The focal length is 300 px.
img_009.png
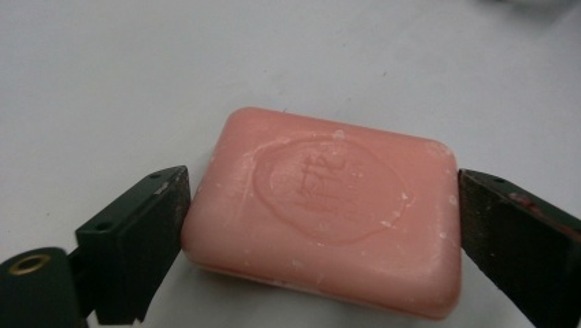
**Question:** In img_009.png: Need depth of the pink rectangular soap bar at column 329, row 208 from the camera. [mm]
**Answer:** Roughly 76 mm.

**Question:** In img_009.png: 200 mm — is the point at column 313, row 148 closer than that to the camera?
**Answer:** Yes.

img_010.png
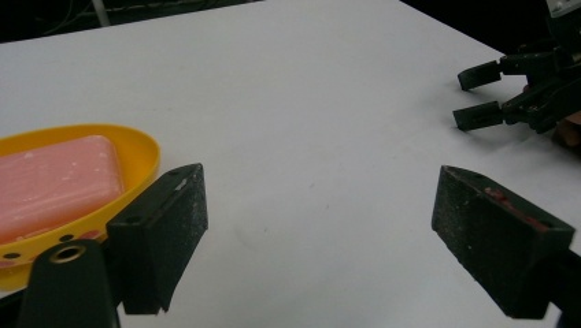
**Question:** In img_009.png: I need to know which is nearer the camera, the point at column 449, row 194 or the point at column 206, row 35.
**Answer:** The point at column 449, row 194.

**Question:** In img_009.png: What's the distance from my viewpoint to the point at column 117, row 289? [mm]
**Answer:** Roughly 60 mm.

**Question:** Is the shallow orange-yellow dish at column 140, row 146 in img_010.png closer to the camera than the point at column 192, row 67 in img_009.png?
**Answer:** No.

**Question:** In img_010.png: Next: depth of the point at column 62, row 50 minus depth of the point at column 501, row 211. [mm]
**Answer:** Roughly 254 mm.

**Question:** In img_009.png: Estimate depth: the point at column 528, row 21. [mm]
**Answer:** Roughly 163 mm.

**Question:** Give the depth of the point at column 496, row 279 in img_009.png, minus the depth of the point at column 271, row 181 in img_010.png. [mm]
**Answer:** -164 mm.

